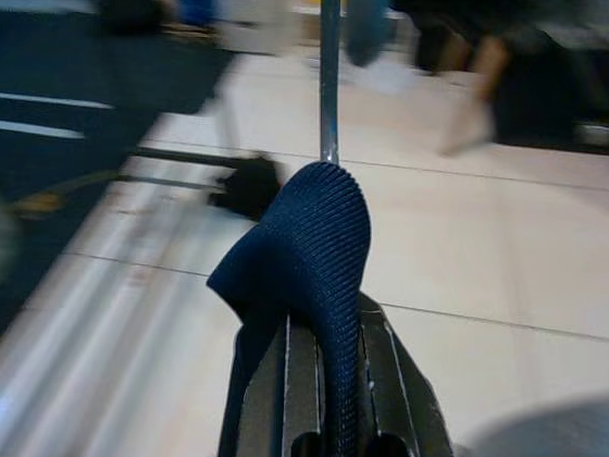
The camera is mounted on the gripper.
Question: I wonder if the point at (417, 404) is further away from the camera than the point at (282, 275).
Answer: No

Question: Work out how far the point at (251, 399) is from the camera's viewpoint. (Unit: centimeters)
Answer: 7

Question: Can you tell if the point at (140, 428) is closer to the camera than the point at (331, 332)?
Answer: No

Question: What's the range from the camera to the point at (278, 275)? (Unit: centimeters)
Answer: 9

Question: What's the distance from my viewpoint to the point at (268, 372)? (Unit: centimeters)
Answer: 7

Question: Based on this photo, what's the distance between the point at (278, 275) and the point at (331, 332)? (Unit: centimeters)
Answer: 2

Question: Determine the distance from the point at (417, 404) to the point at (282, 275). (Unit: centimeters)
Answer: 3

